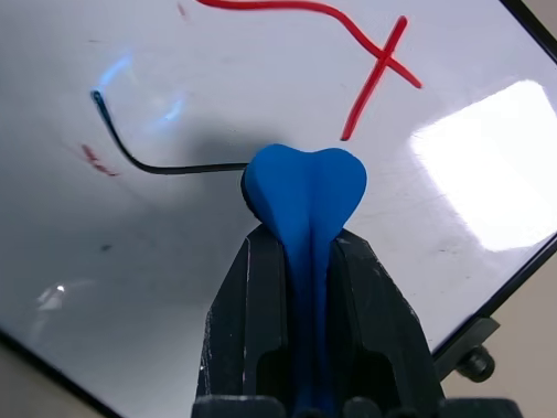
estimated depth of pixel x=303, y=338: 10.0 centimeters.
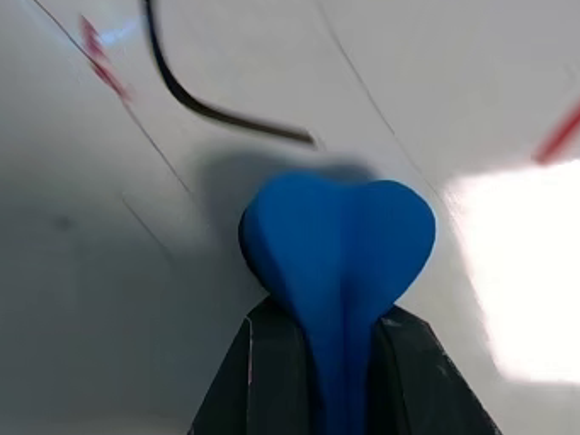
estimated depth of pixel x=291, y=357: 9.5 centimeters.
